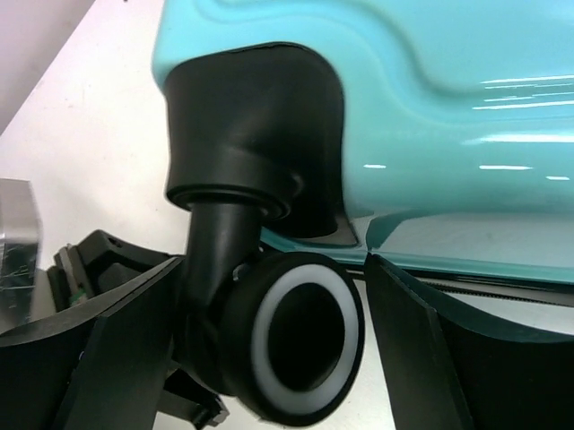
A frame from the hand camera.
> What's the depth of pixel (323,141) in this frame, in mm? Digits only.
112
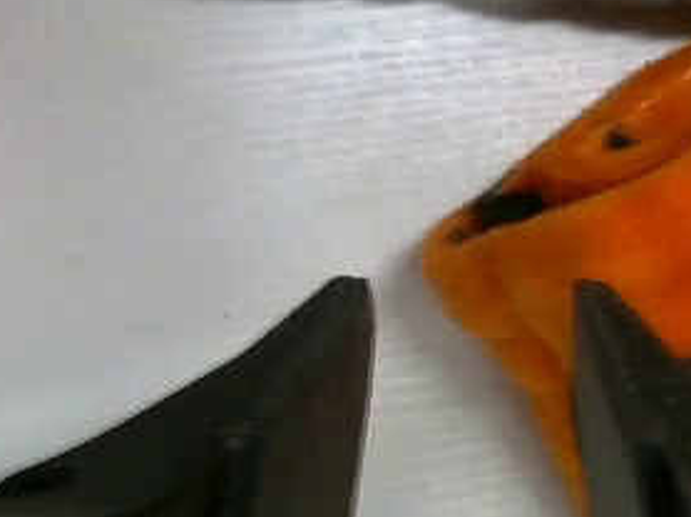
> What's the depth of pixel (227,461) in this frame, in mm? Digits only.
85
